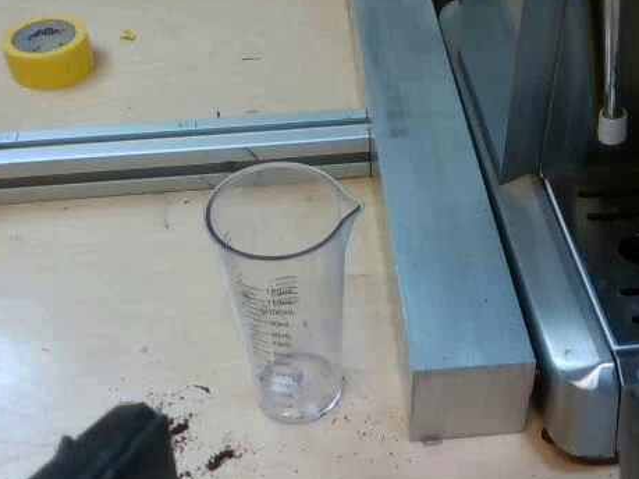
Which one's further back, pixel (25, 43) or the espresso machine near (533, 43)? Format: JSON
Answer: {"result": "pixel (25, 43)"}
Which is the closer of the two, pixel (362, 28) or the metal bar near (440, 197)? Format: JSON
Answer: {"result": "metal bar near (440, 197)"}
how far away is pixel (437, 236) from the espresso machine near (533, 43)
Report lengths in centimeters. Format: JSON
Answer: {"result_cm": 9.6}
